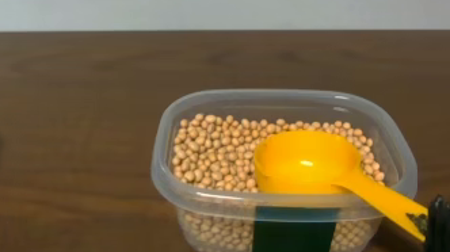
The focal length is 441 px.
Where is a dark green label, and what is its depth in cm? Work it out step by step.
Pixel: (289, 241)
Endpoints: (254, 234), (331, 241)
Apparent size = √((331 − 254)² + (241 − 234)²) = 77 px
Actual size ≈ 4.6 cm
Distance = focal length × actual size ÷ apparent size = 441 × 4.6 ÷ 77 = 26.3 cm
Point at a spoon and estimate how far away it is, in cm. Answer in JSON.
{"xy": [310, 160], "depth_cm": 29.2}
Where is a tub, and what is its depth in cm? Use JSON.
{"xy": [171, 181], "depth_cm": 25.1}
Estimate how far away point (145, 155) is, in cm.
38.5
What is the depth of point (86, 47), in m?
0.579
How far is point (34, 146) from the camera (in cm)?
40.1
